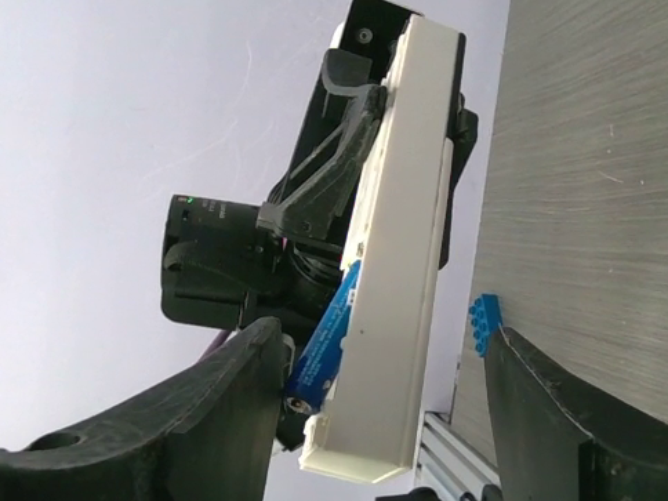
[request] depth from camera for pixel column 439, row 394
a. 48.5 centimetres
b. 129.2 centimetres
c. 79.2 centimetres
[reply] c
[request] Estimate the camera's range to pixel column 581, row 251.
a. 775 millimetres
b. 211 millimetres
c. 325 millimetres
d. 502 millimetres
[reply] d
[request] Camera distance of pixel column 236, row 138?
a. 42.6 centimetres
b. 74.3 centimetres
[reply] b
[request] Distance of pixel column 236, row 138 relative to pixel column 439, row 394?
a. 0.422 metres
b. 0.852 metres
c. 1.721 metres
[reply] a
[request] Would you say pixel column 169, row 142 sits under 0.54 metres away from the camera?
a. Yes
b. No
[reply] b
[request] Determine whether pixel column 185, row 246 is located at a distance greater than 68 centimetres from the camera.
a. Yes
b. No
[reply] b
